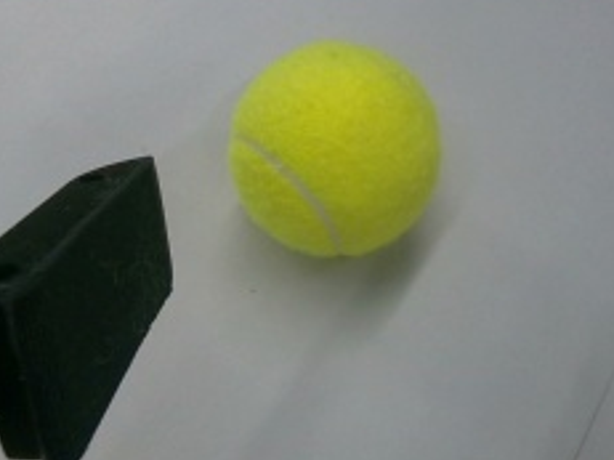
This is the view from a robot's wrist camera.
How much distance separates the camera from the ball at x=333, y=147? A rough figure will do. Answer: 15 cm
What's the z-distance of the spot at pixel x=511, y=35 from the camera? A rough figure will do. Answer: 27 cm
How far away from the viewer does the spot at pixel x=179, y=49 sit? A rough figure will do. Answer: 25 cm
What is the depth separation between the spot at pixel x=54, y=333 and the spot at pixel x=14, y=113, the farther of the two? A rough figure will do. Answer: 16 cm
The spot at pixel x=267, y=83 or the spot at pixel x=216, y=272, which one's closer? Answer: the spot at pixel x=267, y=83
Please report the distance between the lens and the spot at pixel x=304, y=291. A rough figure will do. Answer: 20 cm
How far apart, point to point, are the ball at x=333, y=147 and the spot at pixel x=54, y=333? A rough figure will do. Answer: 10 cm
